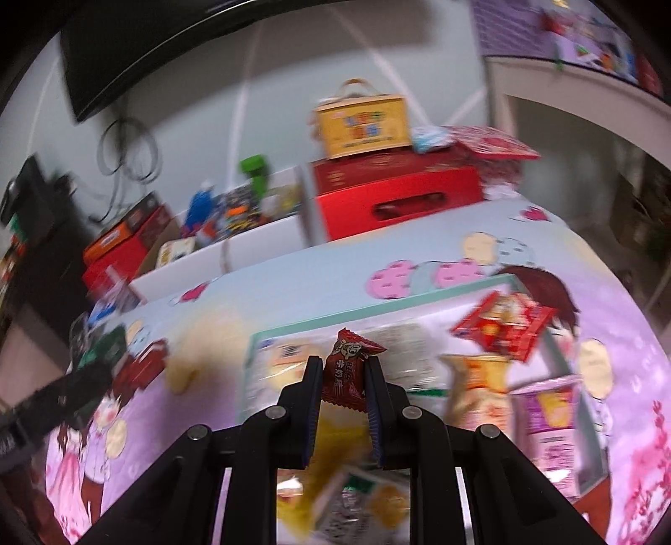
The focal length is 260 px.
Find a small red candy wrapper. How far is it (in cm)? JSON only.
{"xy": [344, 369], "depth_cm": 12.2}
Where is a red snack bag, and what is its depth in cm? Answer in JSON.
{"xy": [503, 330], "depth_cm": 18.3}
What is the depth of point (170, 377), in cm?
28.0
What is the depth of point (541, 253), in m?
0.262
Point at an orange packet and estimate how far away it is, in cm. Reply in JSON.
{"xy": [482, 377], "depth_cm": 16.0}
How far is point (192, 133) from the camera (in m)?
0.499
